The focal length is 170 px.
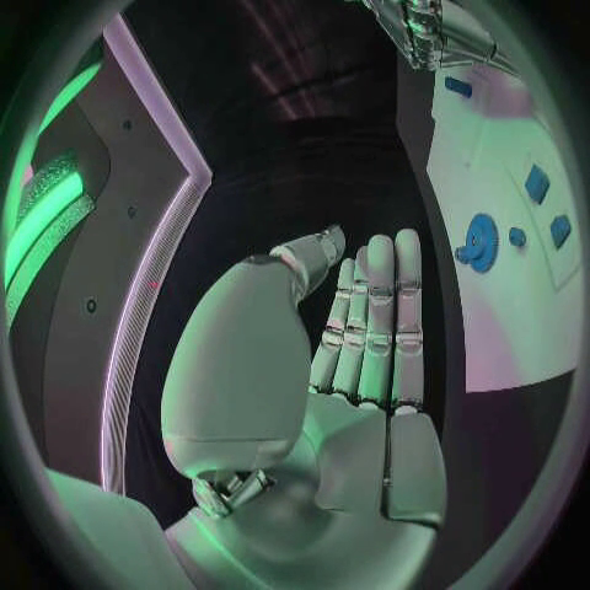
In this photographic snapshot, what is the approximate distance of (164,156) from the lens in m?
1.169
